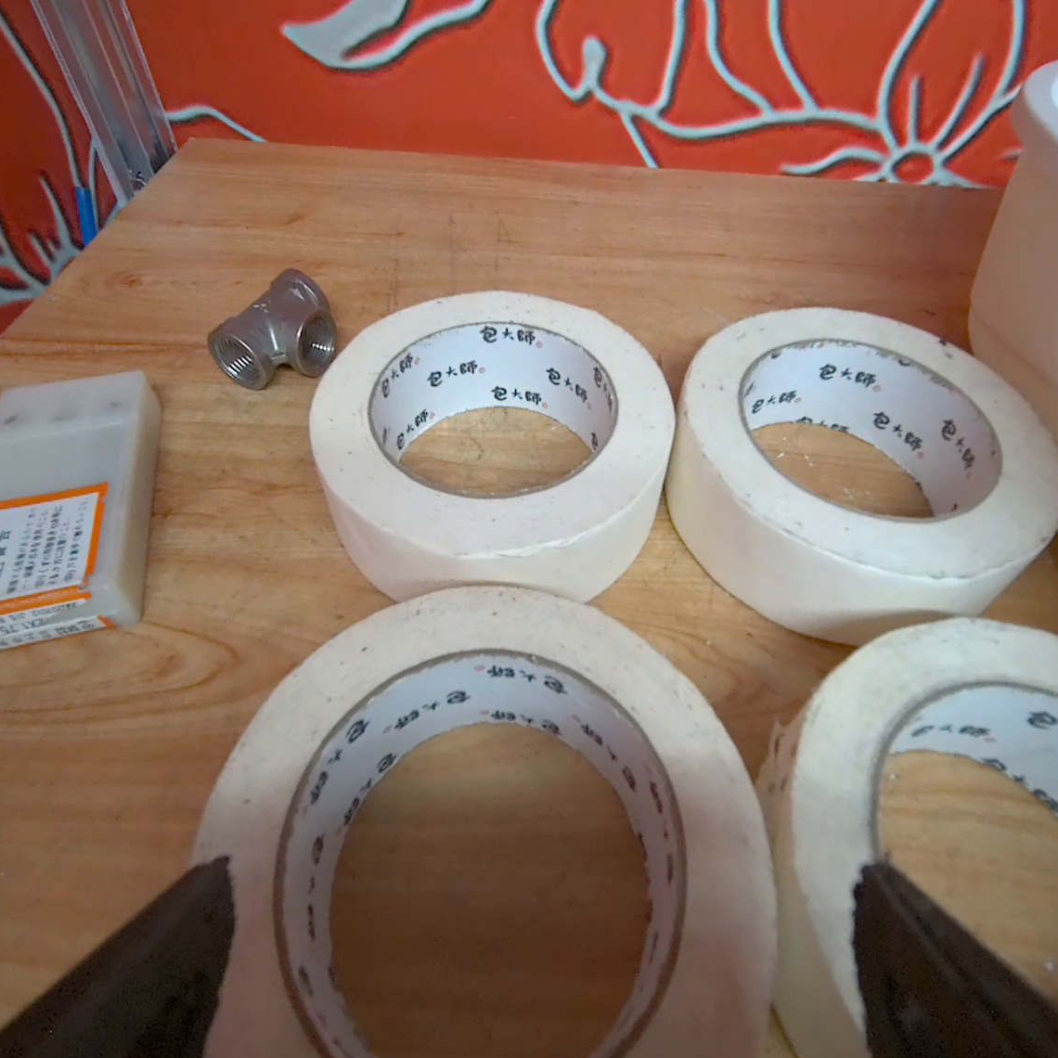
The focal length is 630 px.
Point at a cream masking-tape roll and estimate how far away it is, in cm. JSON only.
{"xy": [470, 655], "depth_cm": 15.0}
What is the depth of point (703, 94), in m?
0.377
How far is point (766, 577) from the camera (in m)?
0.185
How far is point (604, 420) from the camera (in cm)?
22.1
